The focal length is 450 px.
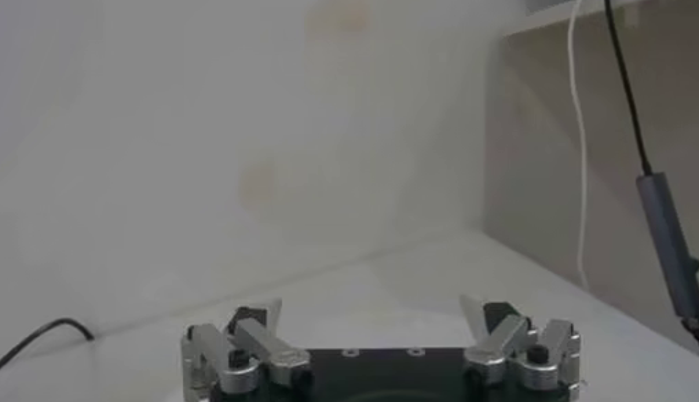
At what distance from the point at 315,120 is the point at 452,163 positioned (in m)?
0.197

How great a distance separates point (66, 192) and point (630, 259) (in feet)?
2.619

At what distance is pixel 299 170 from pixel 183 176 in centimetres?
14.4

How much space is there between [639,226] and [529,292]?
0.366 m

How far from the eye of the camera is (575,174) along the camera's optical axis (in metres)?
0.661

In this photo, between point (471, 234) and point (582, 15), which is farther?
point (471, 234)

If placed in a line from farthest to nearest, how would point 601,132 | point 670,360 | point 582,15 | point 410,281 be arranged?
point 601,132, point 410,281, point 582,15, point 670,360

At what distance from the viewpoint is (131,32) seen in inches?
20.69

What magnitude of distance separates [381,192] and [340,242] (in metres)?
0.089

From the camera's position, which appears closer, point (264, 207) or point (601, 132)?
point (264, 207)

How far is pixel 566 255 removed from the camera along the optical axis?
684mm

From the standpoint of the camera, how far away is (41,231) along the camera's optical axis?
545mm

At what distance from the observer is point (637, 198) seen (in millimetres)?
676

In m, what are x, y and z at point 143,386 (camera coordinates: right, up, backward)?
(-0.201, -0.181, -0.440)

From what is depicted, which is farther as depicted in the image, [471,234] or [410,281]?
[471,234]

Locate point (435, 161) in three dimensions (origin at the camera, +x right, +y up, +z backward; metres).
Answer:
(0.118, 0.054, -0.622)

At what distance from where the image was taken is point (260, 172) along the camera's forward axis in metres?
0.581

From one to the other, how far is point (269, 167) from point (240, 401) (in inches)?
18.11

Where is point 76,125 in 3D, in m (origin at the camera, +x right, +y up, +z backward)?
(-0.322, 0.088, -0.532)

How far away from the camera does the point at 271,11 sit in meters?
0.550

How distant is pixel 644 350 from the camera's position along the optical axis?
327mm

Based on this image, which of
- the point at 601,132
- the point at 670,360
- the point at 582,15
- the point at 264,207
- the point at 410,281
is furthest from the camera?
the point at 601,132

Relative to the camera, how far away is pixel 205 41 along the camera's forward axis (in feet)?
1.778
